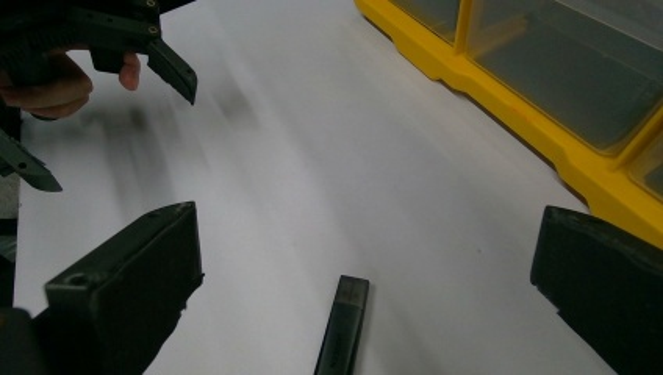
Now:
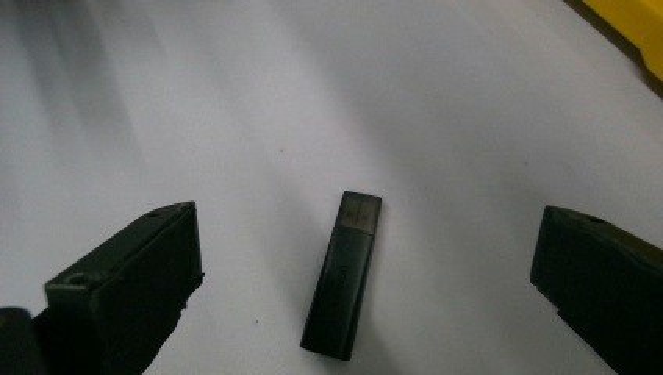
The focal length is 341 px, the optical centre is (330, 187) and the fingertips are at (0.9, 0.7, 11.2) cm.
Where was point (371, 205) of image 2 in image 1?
[361, 286]
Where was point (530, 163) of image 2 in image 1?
[483, 250]
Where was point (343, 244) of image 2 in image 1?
[340, 316]
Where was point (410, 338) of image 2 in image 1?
out of view
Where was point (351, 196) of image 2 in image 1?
[345, 279]
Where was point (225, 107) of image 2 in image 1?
[252, 210]
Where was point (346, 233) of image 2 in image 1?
[342, 308]
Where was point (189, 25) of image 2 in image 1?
[229, 148]
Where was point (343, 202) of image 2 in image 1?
[339, 284]
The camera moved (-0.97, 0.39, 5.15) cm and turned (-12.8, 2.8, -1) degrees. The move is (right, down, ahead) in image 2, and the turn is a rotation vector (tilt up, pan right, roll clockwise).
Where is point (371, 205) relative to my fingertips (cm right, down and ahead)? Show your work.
Same point in image 1: (361, 286)
Lens distortion: small
Without the rotation = (361, 286) rotated by (12.8, -2.8, 1) degrees = (342, 207)
Parallax in x = 342 - 371 = -29 px
Pixels from centre = 342 - 330 = 12 px
Depth = (focal length · move right - pixels from centre · move ahead) / parallax = (341 · (-0.97) - 12 · 5.15) / (-29) = (-330.77 - 61.8) / (-29) = -392.57 / (-29) = 13.5 cm
Right of the camera = (x - centre x) · depth / focal length = (371 - 330) · 13.5 / 341 = 1.6 cm
Down from the camera = (y - centre y) · depth / focal length = (205 - 187) · 13.5 / 341 = 0.7 cm
From the fingertips = (right, down, depth) - fingertips = (1.6, 0.7, 13.5) - (0.9, 0.7, 11.2) = (0.7, 0.0, 2.3) cm
Between the fingers? no
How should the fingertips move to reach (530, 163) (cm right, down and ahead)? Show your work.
Same point in image 1: (483, 250)
Lens distortion: small
Without the rotation = (483, 250) rotated by (12.8, -2.8, 1) degrees = (461, 175)
Parallax in x = 461 - 530 = -69 px
Pixels from centre = 461 - 330 = 131 px
Depth = (focal length · move right - pixels from centre · move ahead) / parallax = (341 · (-0.97) - 131 · 5.15) / (-69) = (-330.77 - 674.65) / (-69) = -1005.42 / (-69) = 14.6 cm
Right of the camera = (x - centre x) · depth / focal length = (530 - 330) · 14.6 / 341 = 8.6 cm
Down from the camera = (y - centre y) · depth / focal length = (163 - 187) · 14.6 / 341 = -1.0 cm
From the fingertips = (right, down, depth) - fingertips = (8.6, -1.0, 14.6) - (0.9, 0.7, 11.2) = (7.7, -1.7, 3.4) cm
Between the fingers? no
